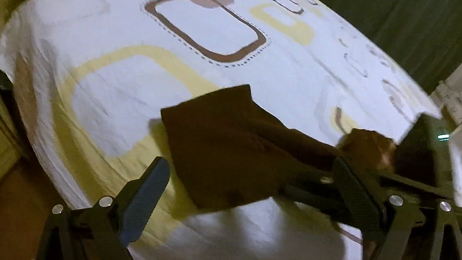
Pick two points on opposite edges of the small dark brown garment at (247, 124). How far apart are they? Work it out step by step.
Physical span ≈ 12.4 cm
Endpoints: (235, 86), (272, 195)
Span in the image = √((272 − 235)² + (195 − 86)²) = 115 px
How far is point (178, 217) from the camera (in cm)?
14.2
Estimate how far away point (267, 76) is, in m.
0.341
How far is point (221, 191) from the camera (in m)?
0.163
